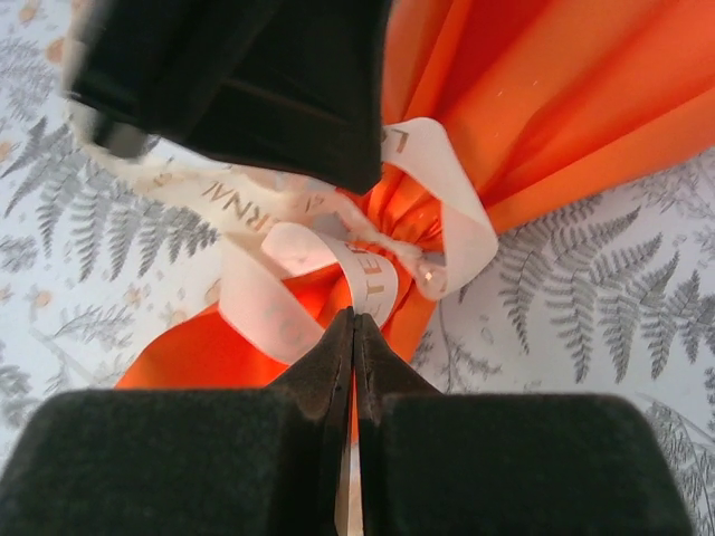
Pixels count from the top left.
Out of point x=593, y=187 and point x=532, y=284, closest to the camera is point x=593, y=187.
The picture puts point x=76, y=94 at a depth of 3 in.
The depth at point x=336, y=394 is 3 in.
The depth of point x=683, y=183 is 9 in.
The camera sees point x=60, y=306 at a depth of 10 in.
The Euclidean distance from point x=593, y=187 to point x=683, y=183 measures 4 in.
